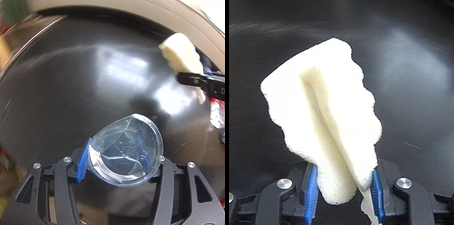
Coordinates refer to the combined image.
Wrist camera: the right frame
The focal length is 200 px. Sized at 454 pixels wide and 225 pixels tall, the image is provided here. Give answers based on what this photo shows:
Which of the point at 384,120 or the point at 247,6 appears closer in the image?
the point at 384,120

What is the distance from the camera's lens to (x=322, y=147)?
97mm

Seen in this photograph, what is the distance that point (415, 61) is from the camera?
0.179m

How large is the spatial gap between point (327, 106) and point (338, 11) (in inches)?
7.08

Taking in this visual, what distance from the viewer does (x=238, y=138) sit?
19.3 centimetres

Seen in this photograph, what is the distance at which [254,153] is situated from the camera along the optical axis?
18.3 cm

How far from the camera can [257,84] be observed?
209 millimetres

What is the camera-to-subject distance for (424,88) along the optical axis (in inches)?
6.64

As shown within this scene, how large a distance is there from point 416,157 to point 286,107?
114mm

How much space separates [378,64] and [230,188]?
20.4 cm

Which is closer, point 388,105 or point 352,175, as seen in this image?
point 352,175

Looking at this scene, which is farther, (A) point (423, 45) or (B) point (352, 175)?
(A) point (423, 45)

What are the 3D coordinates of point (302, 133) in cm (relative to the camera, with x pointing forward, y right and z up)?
(9.4, -1.9, -1.0)

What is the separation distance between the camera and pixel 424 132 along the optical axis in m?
0.157

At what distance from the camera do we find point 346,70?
0.289 feet

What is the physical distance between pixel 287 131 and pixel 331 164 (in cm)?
2.8

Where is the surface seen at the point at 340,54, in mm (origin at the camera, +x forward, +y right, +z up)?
(87, 0, 27)
